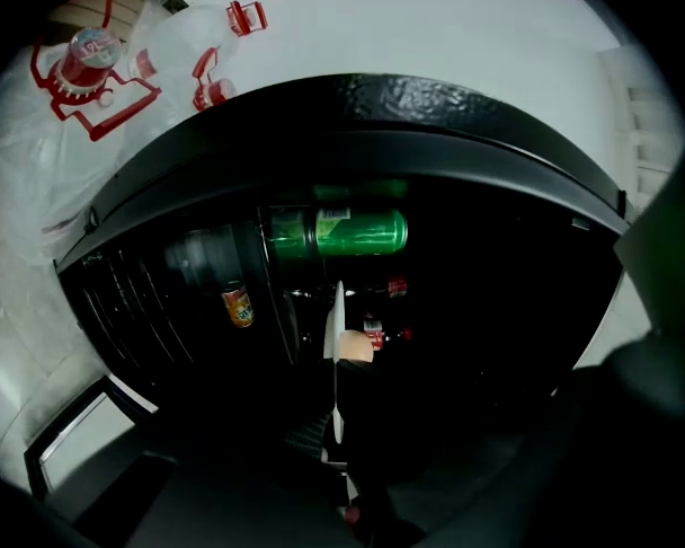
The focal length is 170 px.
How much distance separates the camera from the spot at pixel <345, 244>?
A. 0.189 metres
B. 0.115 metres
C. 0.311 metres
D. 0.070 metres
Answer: A. 0.189 metres
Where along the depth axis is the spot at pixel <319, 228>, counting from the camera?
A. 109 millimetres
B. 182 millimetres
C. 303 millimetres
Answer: B. 182 millimetres
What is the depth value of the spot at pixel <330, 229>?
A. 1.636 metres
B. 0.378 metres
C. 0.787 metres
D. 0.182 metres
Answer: D. 0.182 metres
